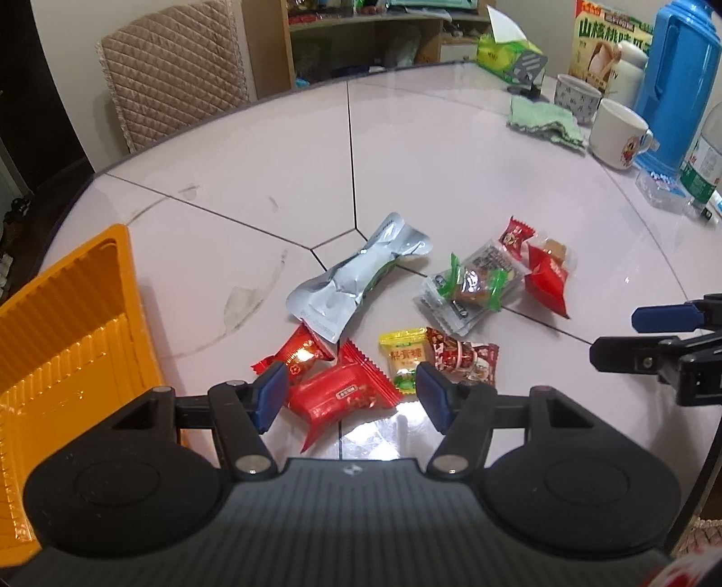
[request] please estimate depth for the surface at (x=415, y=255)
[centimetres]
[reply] 27.3 centimetres.
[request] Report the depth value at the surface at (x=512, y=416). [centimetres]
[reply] 8.4 centimetres.
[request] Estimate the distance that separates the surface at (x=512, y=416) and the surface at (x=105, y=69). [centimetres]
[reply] 115.1 centimetres.
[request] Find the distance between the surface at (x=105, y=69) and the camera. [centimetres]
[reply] 62.5 centimetres.
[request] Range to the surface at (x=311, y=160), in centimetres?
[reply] 36.2 centimetres.
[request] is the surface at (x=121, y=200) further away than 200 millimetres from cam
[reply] Yes.
